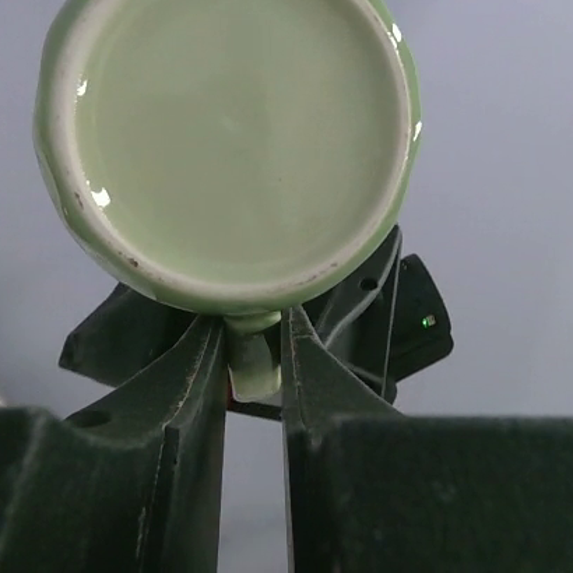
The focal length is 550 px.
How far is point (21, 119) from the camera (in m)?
0.65
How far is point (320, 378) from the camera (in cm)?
9.1
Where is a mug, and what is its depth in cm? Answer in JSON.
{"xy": [227, 126], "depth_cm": 10.7}
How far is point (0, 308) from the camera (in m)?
0.71
